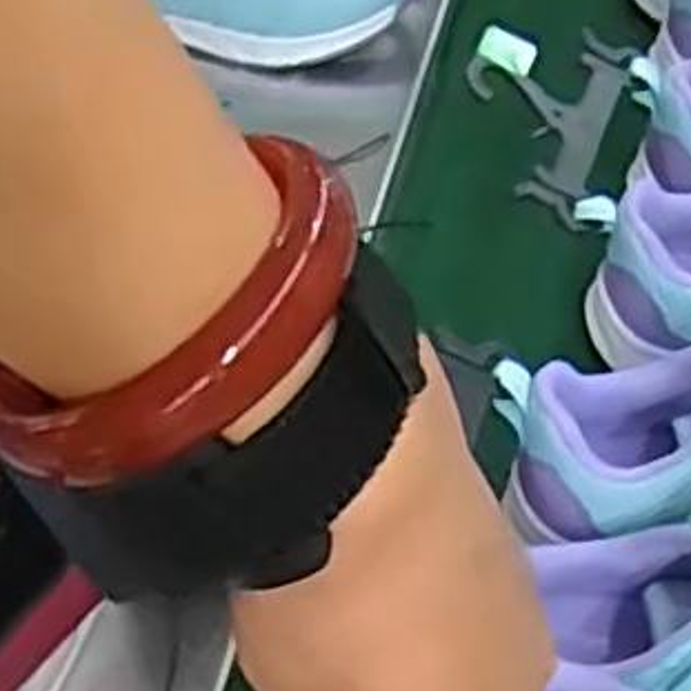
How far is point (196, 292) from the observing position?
195 millimetres

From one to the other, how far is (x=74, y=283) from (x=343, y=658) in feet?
0.31

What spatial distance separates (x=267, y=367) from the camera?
0.20 metres

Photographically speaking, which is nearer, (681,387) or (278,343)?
(278,343)

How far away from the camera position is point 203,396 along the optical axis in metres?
0.20

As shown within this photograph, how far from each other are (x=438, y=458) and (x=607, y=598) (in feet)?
0.73

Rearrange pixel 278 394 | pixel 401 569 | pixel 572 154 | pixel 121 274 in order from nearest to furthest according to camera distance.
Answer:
pixel 121 274 < pixel 278 394 < pixel 401 569 < pixel 572 154

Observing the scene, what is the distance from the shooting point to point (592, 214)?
50.7 cm

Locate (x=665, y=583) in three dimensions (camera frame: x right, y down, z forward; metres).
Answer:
(0.106, 0.079, 0.435)

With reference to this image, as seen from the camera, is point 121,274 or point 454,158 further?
point 454,158

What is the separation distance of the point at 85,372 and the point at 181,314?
1.7cm

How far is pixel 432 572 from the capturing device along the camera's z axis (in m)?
0.24

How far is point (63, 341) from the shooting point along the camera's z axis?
195 millimetres

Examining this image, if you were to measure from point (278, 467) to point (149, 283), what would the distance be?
4.0 centimetres

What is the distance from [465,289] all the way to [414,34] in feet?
0.54

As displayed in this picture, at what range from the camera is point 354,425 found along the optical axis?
218mm

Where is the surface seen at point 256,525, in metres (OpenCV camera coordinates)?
(-0.014, 0.029, 0.218)

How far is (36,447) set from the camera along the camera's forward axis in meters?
0.21

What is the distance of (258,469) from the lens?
212mm

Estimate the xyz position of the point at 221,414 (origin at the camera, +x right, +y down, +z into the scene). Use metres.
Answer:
(-0.019, 0.010, 0.202)

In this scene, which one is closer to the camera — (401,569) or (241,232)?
(241,232)

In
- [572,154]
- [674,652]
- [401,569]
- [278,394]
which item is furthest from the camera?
[572,154]

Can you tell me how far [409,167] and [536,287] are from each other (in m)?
0.10
